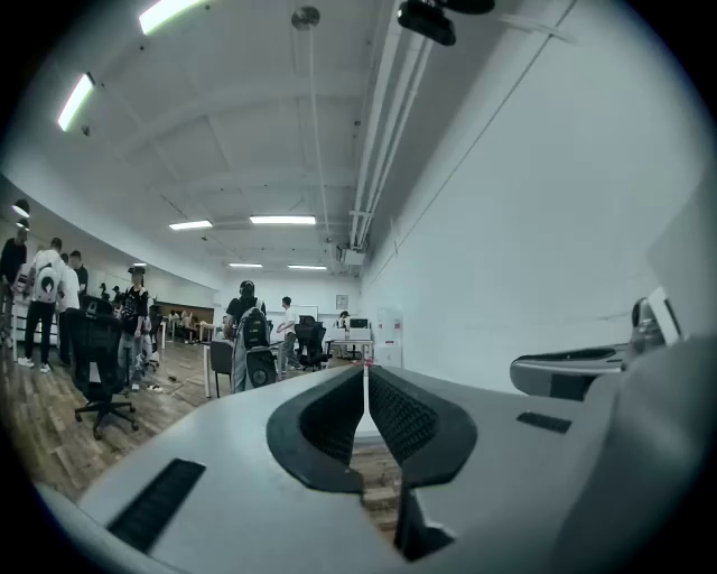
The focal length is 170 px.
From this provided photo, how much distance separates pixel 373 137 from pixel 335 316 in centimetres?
489.0

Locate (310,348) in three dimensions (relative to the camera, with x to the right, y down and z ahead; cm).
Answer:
(-87.3, 106.3, 267.1)

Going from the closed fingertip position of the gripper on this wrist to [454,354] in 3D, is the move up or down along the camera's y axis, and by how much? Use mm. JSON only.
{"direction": "down", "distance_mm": 425}

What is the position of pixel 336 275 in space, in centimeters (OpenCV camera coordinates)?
(-88.3, -32.3, 561.9)

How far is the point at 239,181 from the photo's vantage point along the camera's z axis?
258.7 cm

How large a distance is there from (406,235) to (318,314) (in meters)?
4.175

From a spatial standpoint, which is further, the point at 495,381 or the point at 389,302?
the point at 389,302

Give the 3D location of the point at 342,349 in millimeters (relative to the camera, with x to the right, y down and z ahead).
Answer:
(-760, 2367, 5953)

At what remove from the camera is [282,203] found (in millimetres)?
3269

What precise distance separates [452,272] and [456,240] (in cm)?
23.0

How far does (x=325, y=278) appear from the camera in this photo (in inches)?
219.61

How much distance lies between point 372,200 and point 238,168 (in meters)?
2.628

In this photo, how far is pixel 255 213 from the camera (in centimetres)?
349.3

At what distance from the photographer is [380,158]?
1.527m

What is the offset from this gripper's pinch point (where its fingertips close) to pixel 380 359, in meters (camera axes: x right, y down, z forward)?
(0.197, 0.829, 1.789)

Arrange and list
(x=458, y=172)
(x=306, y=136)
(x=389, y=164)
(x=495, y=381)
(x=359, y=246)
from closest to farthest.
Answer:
1. (x=495, y=381)
2. (x=458, y=172)
3. (x=389, y=164)
4. (x=306, y=136)
5. (x=359, y=246)

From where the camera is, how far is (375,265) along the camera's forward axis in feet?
12.171

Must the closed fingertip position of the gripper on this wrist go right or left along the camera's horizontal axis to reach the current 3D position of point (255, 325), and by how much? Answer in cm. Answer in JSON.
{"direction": "left", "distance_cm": 114.1}

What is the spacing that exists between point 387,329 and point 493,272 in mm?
1480

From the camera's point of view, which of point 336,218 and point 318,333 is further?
point 336,218

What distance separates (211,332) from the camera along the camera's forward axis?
17.316ft

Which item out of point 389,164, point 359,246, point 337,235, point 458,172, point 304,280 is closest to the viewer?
point 458,172

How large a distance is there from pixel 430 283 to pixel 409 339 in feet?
2.394

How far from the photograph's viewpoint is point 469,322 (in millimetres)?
910

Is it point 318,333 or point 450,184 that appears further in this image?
point 318,333

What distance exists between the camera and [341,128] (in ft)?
6.454

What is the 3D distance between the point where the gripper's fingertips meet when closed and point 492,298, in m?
0.922
